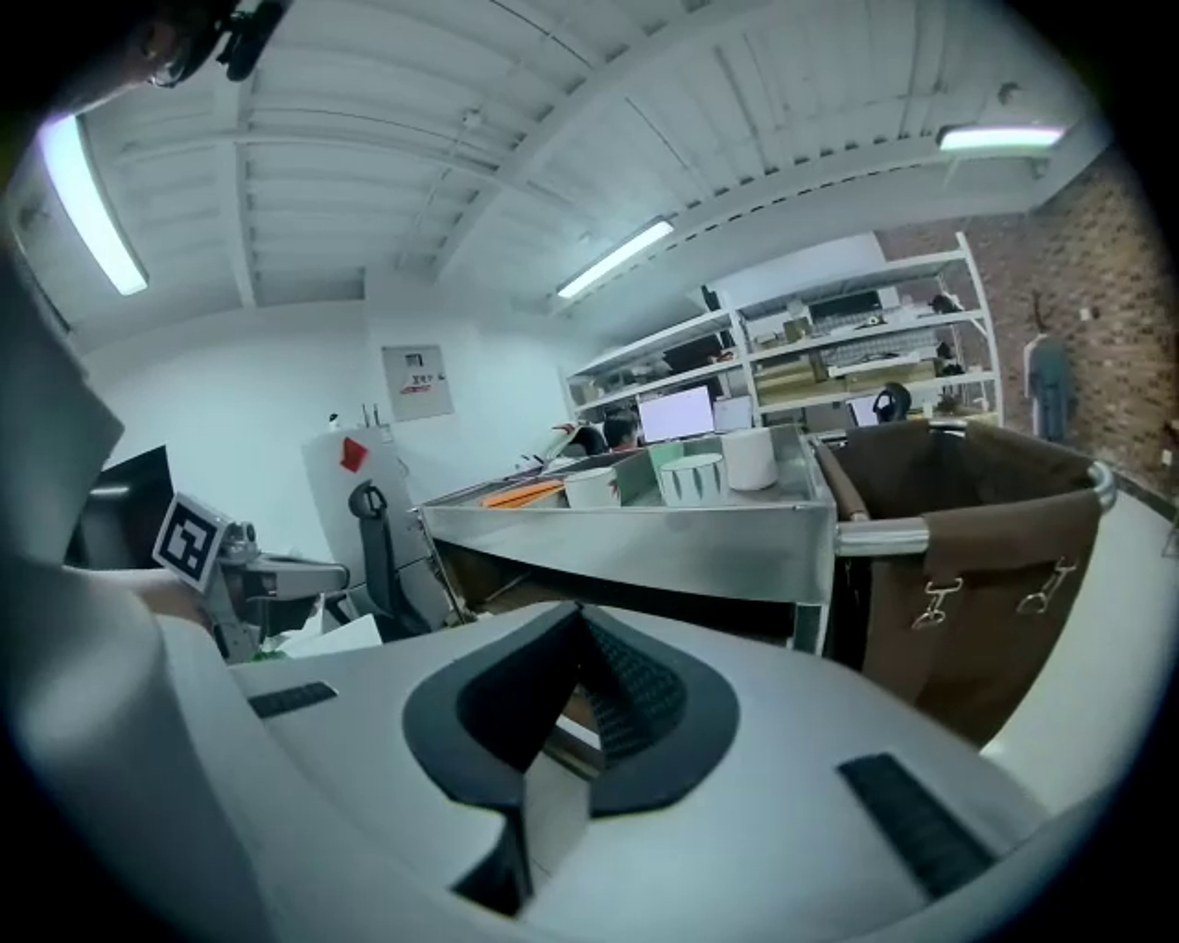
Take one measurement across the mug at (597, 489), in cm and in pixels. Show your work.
Actual size ~ 7.1 cm
Opposite edges: (565, 495), (616, 486)
Size in the image = sqrt((616 - 565)**2 + (495 - 486)**2) = 52 px
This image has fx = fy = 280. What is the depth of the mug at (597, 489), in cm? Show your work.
Distance = focal length * actual size / size in the image = 280 * 7.1 / 52 = 38.2 cm
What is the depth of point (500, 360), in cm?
246.8
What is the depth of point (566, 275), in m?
2.640
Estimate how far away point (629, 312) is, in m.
3.063
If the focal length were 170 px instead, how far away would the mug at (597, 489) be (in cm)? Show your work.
Distance = focal length * actual size / size in the image = 170 * 7.1 / 52 = 23.2 cm
